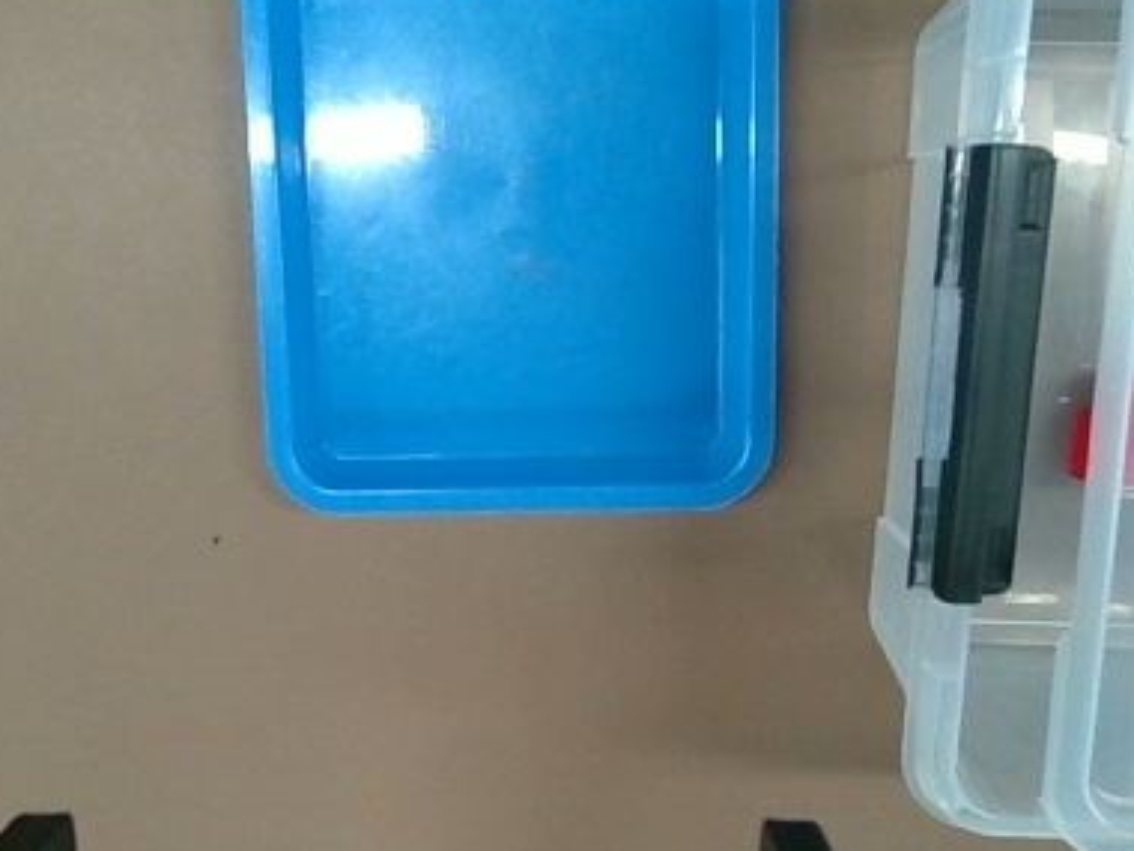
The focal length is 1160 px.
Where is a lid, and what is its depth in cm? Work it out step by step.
Location: (511, 37)
Opposite edges: (251, 173), (773, 166)
Size in pixels = √((773 - 251)² + (173 - 166)²) = 522 px
Real size ≈ 26.2 cm
Depth = focal length × real size / size in pixels = 1160 × 26.2 / 522 = 58.2 cm
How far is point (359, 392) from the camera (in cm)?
63.0
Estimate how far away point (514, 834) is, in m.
0.68
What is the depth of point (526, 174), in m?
0.60
